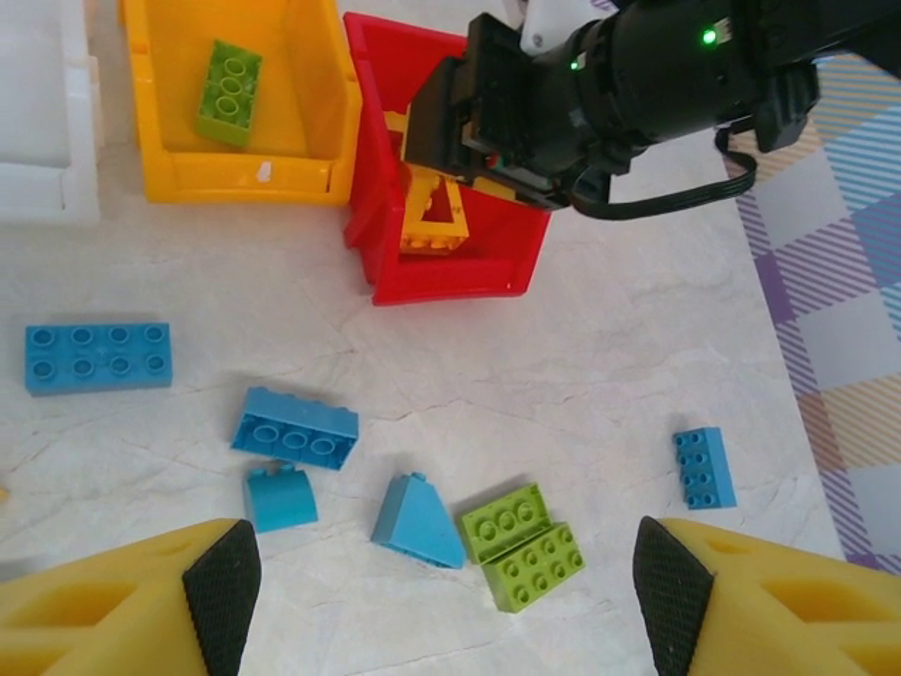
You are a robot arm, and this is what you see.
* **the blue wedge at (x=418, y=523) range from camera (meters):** 0.312
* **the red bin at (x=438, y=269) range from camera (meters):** 0.356
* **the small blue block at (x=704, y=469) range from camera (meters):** 0.442
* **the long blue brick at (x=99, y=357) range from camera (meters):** 0.275
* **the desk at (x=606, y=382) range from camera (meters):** 0.455
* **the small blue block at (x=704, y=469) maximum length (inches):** 2.5
